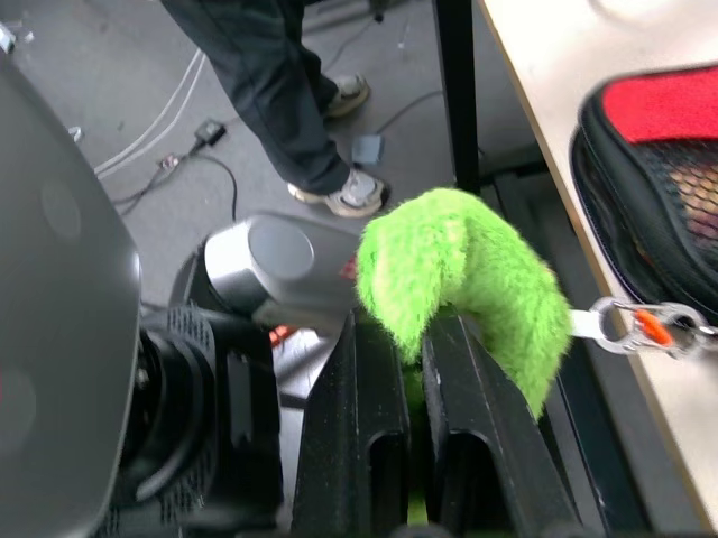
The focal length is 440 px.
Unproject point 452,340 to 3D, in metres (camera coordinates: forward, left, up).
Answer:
(0.074, -0.016, -0.012)

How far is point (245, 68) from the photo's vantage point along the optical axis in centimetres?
85.4

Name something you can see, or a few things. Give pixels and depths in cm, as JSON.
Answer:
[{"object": "green pompom", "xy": [467, 280], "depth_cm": 8.7}]

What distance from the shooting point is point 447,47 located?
2.278 feet

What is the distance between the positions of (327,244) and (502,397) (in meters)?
0.299

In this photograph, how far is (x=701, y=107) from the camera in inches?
6.84

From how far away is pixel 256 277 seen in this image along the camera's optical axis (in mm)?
318

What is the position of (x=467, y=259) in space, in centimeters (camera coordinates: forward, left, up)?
(8.7, -2.2, 0.2)

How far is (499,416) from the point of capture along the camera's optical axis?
6.4cm

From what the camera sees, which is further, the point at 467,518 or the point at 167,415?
the point at 167,415

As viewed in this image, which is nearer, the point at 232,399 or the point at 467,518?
the point at 467,518

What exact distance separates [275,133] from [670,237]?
37.01 inches

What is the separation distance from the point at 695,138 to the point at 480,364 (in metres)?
0.160

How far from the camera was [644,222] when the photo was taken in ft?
0.520

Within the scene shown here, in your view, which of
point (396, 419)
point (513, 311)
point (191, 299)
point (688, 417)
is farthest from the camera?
point (191, 299)

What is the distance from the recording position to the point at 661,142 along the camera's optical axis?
0.557 feet

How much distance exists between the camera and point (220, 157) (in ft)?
4.769

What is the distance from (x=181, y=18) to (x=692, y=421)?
0.881 meters
